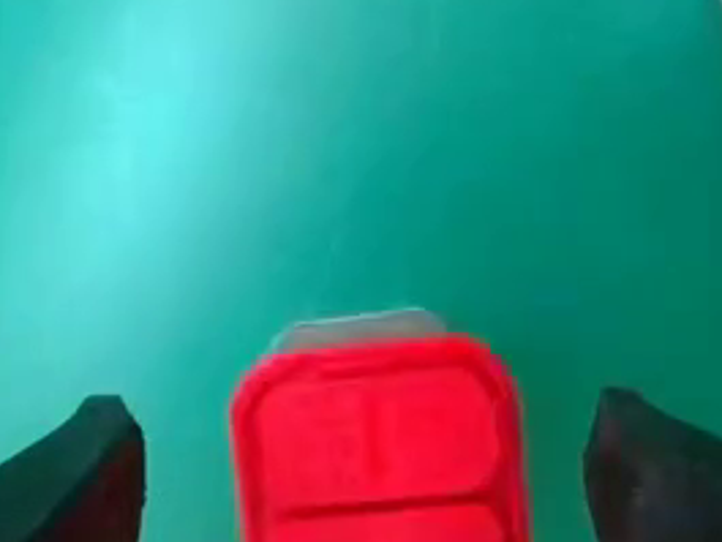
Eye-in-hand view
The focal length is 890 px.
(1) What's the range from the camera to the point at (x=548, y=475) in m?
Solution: Approx. 0.233 meters.
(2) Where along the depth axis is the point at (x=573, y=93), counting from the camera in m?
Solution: Approx. 0.229 meters.
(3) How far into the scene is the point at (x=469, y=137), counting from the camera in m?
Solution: Approx. 0.228 meters.
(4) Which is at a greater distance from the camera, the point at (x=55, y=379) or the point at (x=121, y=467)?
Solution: The point at (x=55, y=379).
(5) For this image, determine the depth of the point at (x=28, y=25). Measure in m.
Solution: Approx. 0.221 meters.
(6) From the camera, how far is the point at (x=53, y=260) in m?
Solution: Approx. 0.224 meters.
